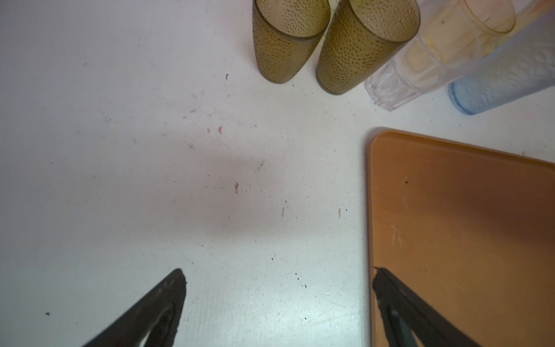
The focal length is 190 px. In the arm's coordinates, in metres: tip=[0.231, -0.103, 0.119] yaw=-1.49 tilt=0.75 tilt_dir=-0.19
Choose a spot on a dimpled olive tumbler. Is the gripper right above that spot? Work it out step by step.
Dimpled olive tumbler: pixel (290, 23)
Going straight down, the gripper lands at: (251, 252)
Error right in the image ≈ 0.034 m
Error up in the image ≈ 0.238 m
Image right, in the arm's axes = (cos(yaw), sin(yaw)) = (cos(-1.49), sin(-1.49)) = (0.081, -0.997)
Image up, in the arm's axes = (-sin(yaw), cos(yaw)) = (0.997, 0.081)
Move = error right * image right + error up * image up = 0.034 * (0.081, -0.997) + 0.238 * (0.997, 0.081) = (0.240, -0.015) m
Target = tip + move = (0.231, -0.103) + (0.240, -0.015) = (0.471, -0.118) m
Distance to move = sqrt(0.240^2 + (-0.015)^2) = 0.240 m
Lined up (within 0.02 m)? 0.240 >= 0.02, so no
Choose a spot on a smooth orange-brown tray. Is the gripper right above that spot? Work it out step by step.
Smooth orange-brown tray: pixel (461, 204)
Going straight down, the gripper lands at: (251, 252)
Error right in the image ≈ 0.285 m
Error up in the image ≈ 0.048 m
Image right, in the arm's axes = (cos(yaw), sin(yaw)) = (cos(-1.49), sin(-1.49)) = (0.081, -0.997)
Image up, in the arm's axes = (-sin(yaw), cos(yaw)) = (0.997, 0.081)
Move = error right * image right + error up * image up = 0.285 * (0.081, -0.997) + 0.048 * (0.997, 0.081) = (0.071, -0.280) m
Target = tip + move = (0.231, -0.103) + (0.071, -0.280) = (0.302, -0.383) m
Distance to move = sqrt(0.071^2 + (-0.280)^2) = 0.289 m
Lined up (within 0.02 m)? 0.289 >= 0.02, so no
